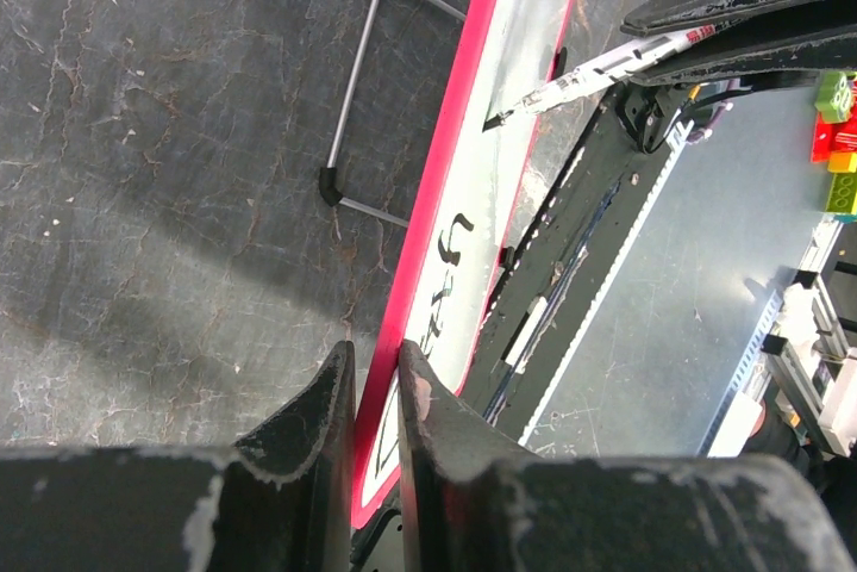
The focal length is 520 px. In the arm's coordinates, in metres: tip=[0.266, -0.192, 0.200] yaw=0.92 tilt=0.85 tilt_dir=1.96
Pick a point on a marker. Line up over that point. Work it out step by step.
Marker: at (643, 53)
Spot straight below the gripper: (219, 270)
Error right in the picture ≈ 0.088 m
Error up in the picture ≈ 0.089 m
Picture right, in the arm's axes = (cos(yaw), sin(yaw)) = (cos(0.92), sin(0.92)) = (0.606, 0.796)
Picture up, in the arm's axes = (-sin(yaw), cos(yaw)) = (-0.796, 0.606)
Move = error right · picture right + error up · picture up = 0.088 · (0.606, 0.796) + 0.089 · (-0.796, 0.606) = (-0.018, 0.124) m
Target = tip + move = (0.266, -0.192) + (-0.018, 0.124) = (0.248, -0.068) m
Distance to move = √((-0.018)² + 0.124²) = 0.125 m
Lined up before moving (within 0.02 m)? 0.125 ≥ 0.02, so no
